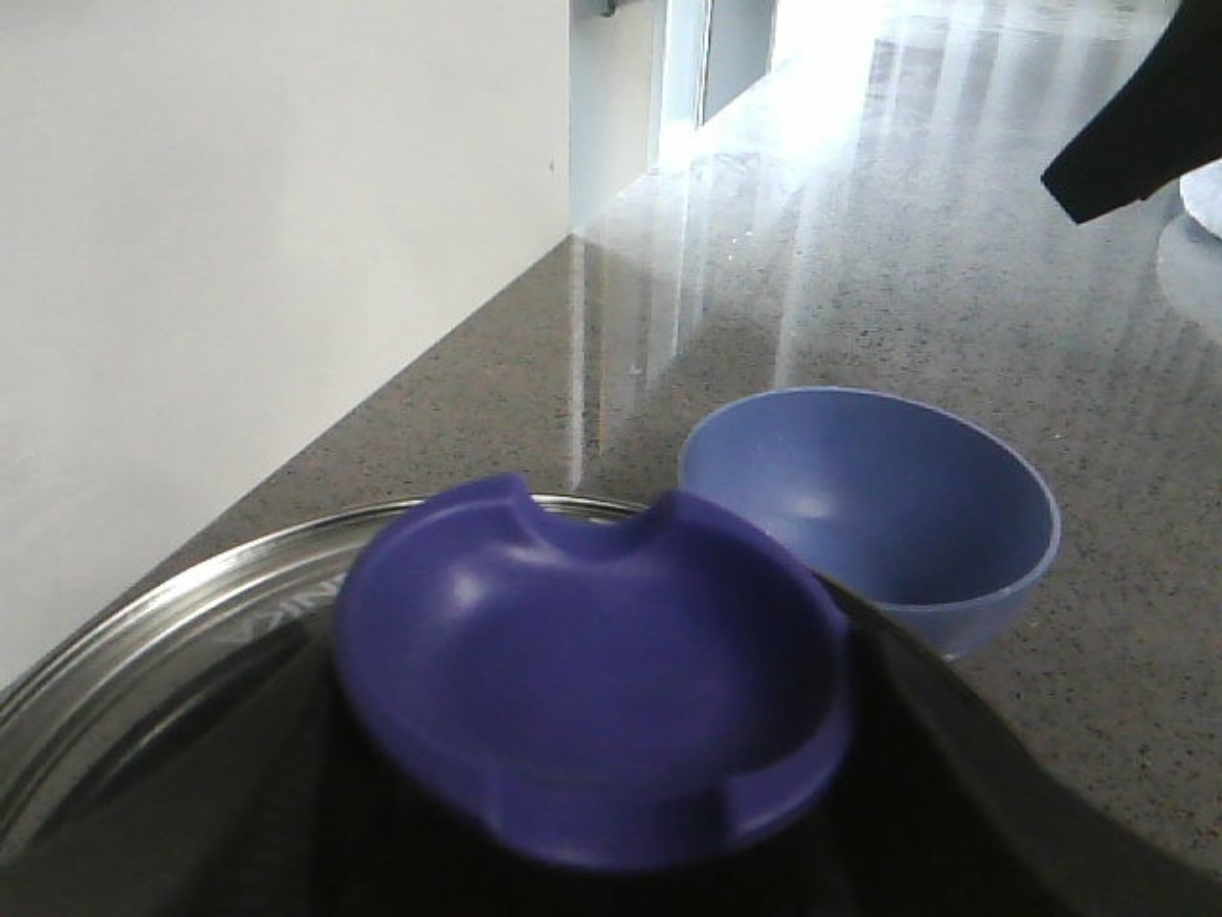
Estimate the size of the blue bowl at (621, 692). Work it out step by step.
Real size: about 5.6 cm
Opposite edges: (337, 651), (848, 702)
Size in the image = sqrt((848 - 337)^2 + (702 - 651)^2) = 514 px
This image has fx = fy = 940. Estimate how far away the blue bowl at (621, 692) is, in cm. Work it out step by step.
Depth = focal length * real size / size in the image = 940 * 5.6 / 514 = 10.2 cm
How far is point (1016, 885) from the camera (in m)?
0.070
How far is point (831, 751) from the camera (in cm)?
9.8
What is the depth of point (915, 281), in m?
0.713
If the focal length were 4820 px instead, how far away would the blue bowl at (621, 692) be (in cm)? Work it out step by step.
Depth = focal length * real size / size in the image = 4820 * 5.6 / 514 = 52.5 cm
